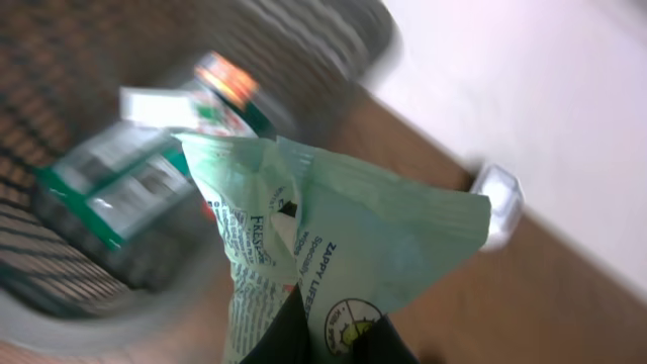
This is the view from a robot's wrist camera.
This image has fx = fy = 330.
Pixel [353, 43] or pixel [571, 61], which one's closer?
Pixel [571, 61]
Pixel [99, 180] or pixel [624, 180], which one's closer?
Pixel [99, 180]
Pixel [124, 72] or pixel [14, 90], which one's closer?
Pixel [14, 90]
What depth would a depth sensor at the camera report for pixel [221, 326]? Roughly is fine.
46 cm
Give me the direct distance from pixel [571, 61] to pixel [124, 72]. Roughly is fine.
63 cm
